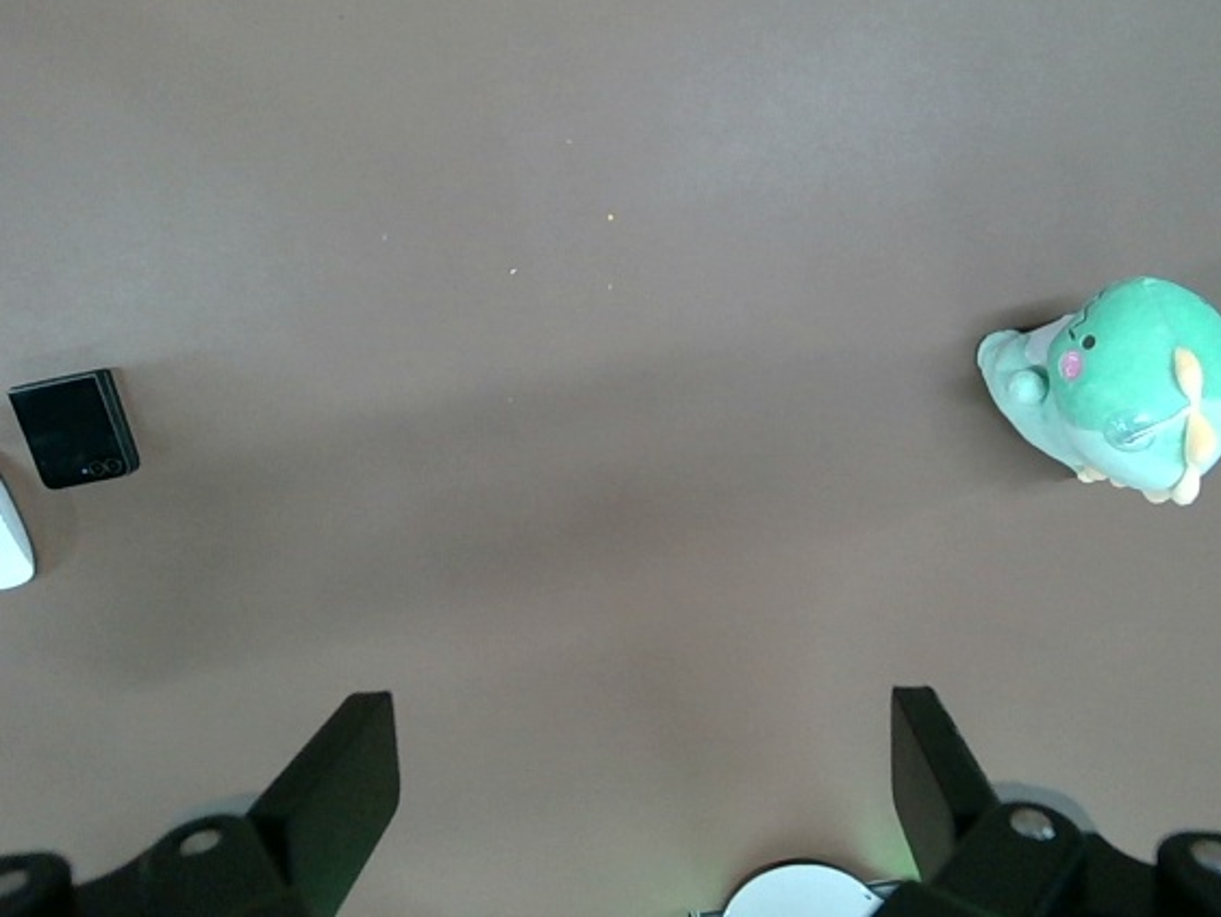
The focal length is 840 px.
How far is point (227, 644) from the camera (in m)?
0.69
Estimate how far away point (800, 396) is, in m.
0.64
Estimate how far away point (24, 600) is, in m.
0.68
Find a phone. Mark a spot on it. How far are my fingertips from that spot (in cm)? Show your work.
Where the fingertips would meet: at (645, 705), depth ≈ 16.4 cm
Phone: at (77, 429), depth ≈ 63.9 cm
Forward = object depth − fingertip depth = 63.9 − 16.4 = 47.5 cm
Right of the fingertips ≈ -46.8 cm
Down from the fingertips ≈ -3.7 cm
Distance = √(forward² + right² + down²) = √(47.5² + (-46.8)² + (-3.7)²) = 66.8 cm
